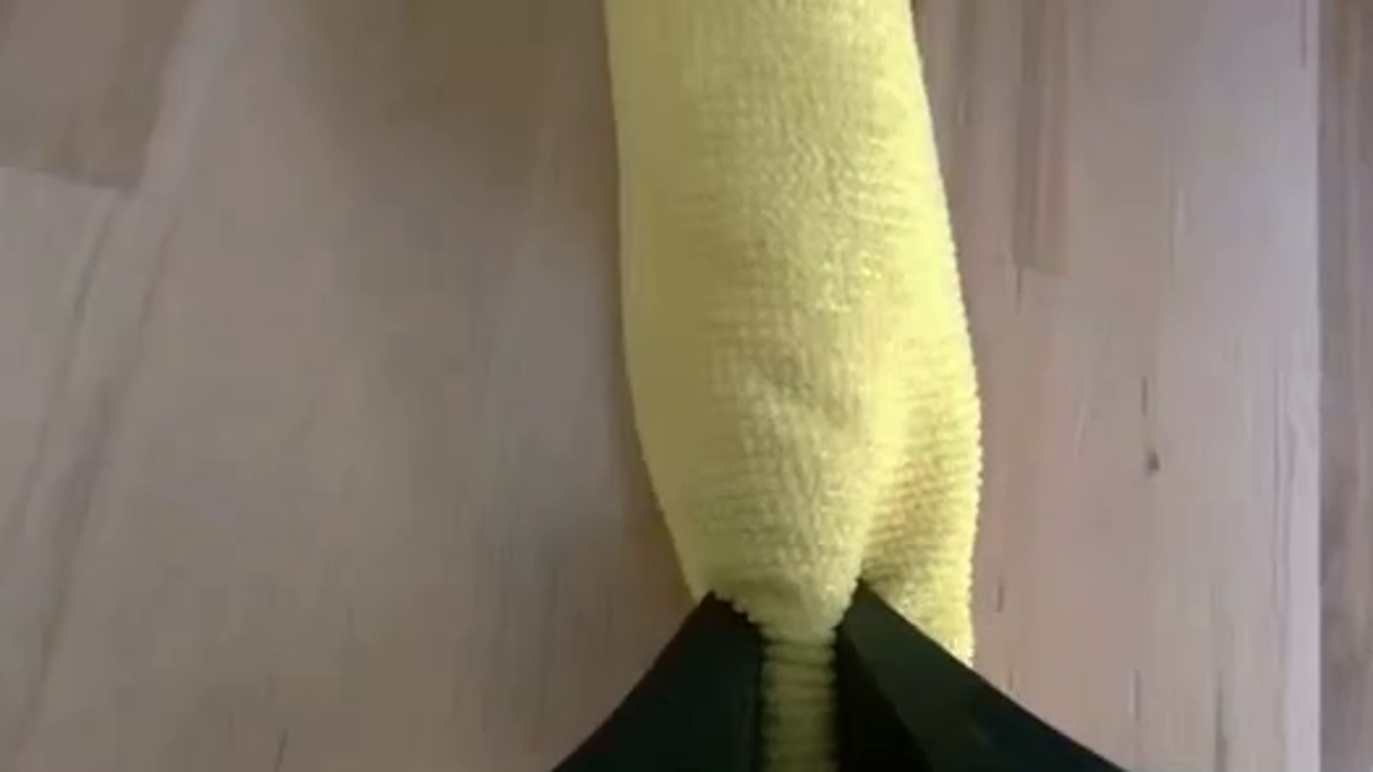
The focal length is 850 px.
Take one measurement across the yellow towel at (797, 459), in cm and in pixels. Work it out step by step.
True span ≈ 4.2 cm
Opposite edges: (652, 477), (977, 437)
Span in pixels = sqrt((977 - 652)^2 + (477 - 437)^2) = 327 px
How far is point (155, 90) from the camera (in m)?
0.102
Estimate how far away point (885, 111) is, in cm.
10.5
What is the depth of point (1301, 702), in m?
0.128
